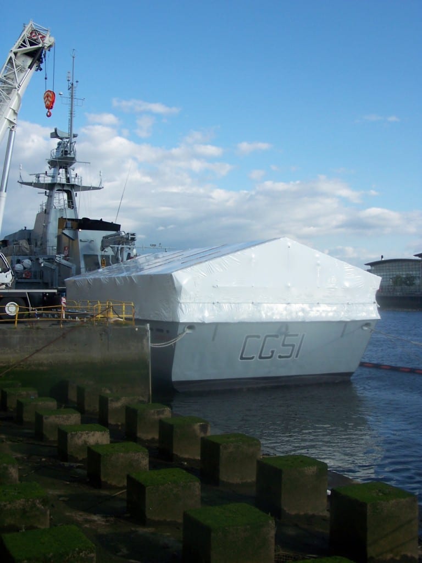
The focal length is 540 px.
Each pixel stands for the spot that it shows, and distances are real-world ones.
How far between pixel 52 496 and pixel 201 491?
7.74 ft

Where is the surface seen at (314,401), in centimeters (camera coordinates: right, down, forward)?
(381, 442, 2014)

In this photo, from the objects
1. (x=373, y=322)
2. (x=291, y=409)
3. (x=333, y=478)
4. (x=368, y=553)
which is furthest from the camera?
(x=373, y=322)

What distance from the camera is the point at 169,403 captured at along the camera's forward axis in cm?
1917

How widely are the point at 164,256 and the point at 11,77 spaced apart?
33.5ft

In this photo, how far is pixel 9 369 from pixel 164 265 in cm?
835

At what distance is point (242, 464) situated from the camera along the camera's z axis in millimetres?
9367

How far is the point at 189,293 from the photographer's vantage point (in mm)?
19156

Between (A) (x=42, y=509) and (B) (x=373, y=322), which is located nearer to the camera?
(A) (x=42, y=509)

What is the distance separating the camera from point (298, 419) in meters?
17.2

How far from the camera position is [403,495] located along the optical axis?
6.77m

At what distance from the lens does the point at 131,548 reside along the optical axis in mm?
6551

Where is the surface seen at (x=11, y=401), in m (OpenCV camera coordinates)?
(-5.28, 3.17, 14.42)

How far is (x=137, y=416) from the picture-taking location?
39.4 feet

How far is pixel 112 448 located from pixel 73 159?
35.2 m

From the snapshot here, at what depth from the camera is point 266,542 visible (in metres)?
5.94

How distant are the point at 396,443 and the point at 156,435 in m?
6.79

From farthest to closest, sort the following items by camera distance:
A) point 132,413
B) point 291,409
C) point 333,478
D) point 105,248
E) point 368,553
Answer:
point 105,248
point 291,409
point 132,413
point 333,478
point 368,553

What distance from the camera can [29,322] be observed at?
20.2m

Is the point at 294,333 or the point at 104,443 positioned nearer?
the point at 104,443

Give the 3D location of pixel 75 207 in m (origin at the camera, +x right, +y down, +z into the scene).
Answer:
(-10.14, -5.55, 40.56)

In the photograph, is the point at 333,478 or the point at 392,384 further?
the point at 392,384

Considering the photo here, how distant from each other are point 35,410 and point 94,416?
2.49m
